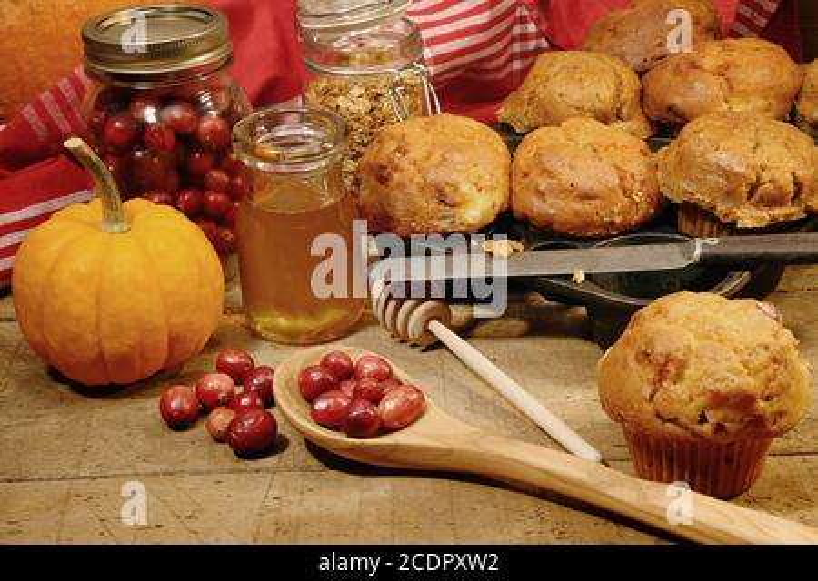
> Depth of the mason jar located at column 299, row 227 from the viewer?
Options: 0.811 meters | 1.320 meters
0.811 meters
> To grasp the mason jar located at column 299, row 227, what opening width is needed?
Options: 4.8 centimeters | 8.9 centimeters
4.8 centimeters
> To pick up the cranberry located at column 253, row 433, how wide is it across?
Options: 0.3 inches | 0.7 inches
0.7 inches
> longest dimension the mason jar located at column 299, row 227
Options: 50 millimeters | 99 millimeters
99 millimeters
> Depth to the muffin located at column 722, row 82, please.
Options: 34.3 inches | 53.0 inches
34.3 inches
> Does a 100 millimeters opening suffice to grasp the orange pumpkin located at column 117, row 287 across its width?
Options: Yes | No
Yes
